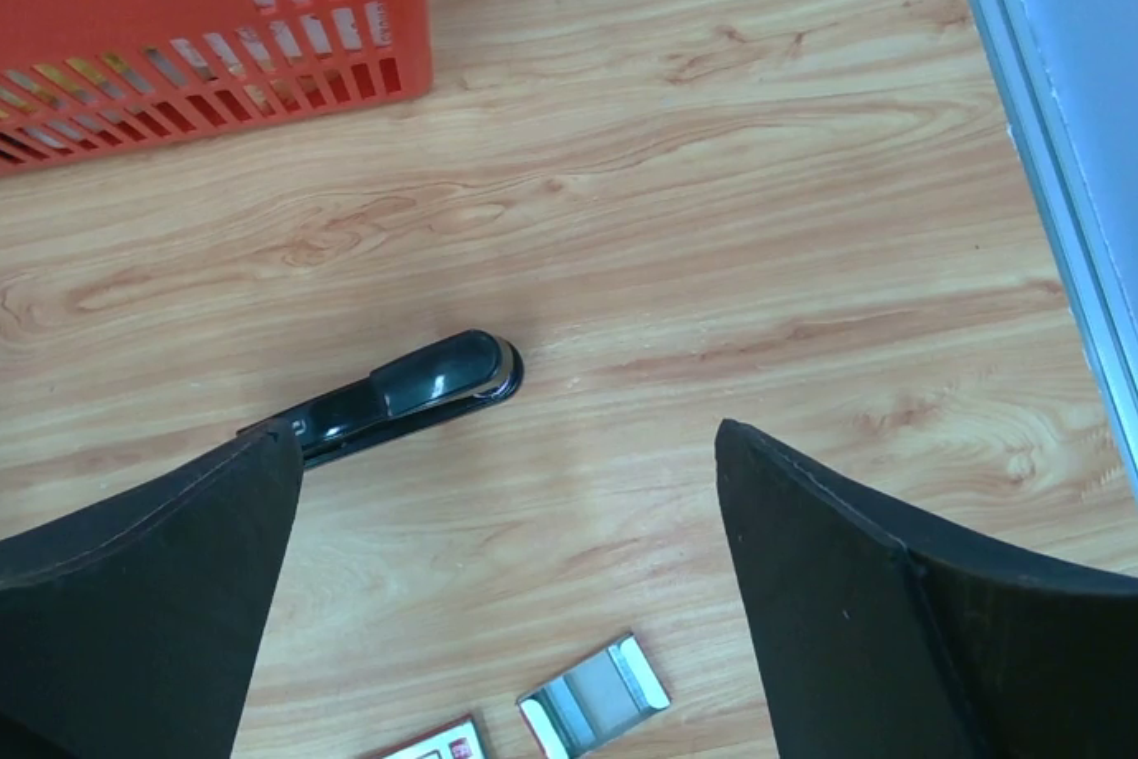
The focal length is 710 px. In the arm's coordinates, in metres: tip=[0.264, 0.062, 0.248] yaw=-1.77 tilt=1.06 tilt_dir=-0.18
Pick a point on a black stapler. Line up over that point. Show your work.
Black stapler: at (418, 388)
Spot straight below the gripper: (533, 471)
Error right in the picture ≈ -0.051 m
Error up in the picture ≈ 0.038 m
Picture right, in the arm's axes = (cos(yaw), sin(yaw)) = (cos(-1.77), sin(-1.77)) = (-0.198, -0.980)
Picture up, in the arm's axes = (-sin(yaw), cos(yaw)) = (0.980, -0.198)
Move = error right * picture right + error up * picture up = -0.051 * (-0.198, -0.980) + 0.038 * (0.980, -0.198) = (0.047, 0.042) m
Goal = tip + move = (0.264, 0.062) + (0.047, 0.042) = (0.311, 0.104) m
Distance to move = sqrt(0.047^2 + 0.042^2) = 0.063 m
Lined up already (within 0.02 m)? 0.063 >= 0.02, so no
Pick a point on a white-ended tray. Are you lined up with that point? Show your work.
White-ended tray: at (594, 693)
Spot straight below the gripper: (533, 471)
Error right in the picture ≈ 0.030 m
Error up in the picture ≈ -0.112 m
Picture right, in the arm's axes = (cos(yaw), sin(yaw)) = (cos(-1.77), sin(-1.77)) = (-0.198, -0.980)
Picture up, in the arm's axes = (-sin(yaw), cos(yaw)) = (0.980, -0.198)
Move = error right * picture right + error up * picture up = 0.030 * (-0.198, -0.980) + (-0.112) * (0.980, -0.198) = (-0.116, -0.007) m
Goal = tip + move = (0.264, 0.062) + (-0.116, -0.007) = (0.148, 0.055) m
Distance to move = sqrt((-0.116)^2 + (-0.007)^2) = 0.116 m
Lined up (within 0.02 m)? 0.116 >= 0.02, so no
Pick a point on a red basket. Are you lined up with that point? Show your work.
Red basket: at (65, 66)
Spot straight below the gripper: (533, 471)
Error right in the picture ≈ -0.205 m
Error up in the picture ≈ 0.177 m
Picture right, in the arm's axes = (cos(yaw), sin(yaw)) = (cos(-1.77), sin(-1.77)) = (-0.198, -0.980)
Picture up, in the arm's axes = (-sin(yaw), cos(yaw)) = (0.980, -0.198)
Move = error right * picture right + error up * picture up = -0.205 * (-0.198, -0.980) + 0.177 * (0.980, -0.198) = (0.214, 0.166) m
Goal = tip + move = (0.264, 0.062) + (0.214, 0.166) = (0.478, 0.228) m
Distance to move = sqrt(0.214^2 + 0.166^2) = 0.271 m
Lined up (within 0.02 m)? 0.271 >= 0.02, so no
